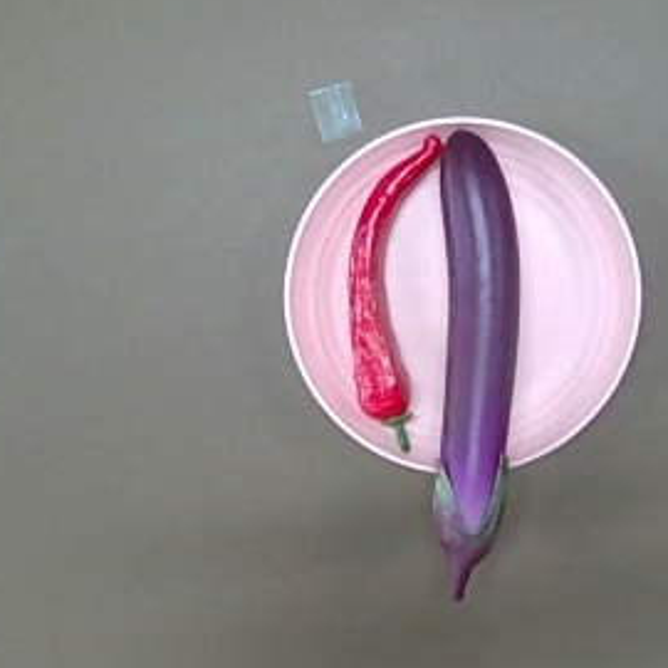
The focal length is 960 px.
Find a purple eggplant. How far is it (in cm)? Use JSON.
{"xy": [476, 196], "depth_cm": 51.0}
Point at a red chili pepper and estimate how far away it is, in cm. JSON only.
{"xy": [382, 379], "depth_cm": 53.4}
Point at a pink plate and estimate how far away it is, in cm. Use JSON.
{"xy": [580, 256], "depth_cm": 54.3}
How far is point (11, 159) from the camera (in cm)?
56.1
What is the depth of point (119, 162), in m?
0.558
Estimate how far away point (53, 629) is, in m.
0.585
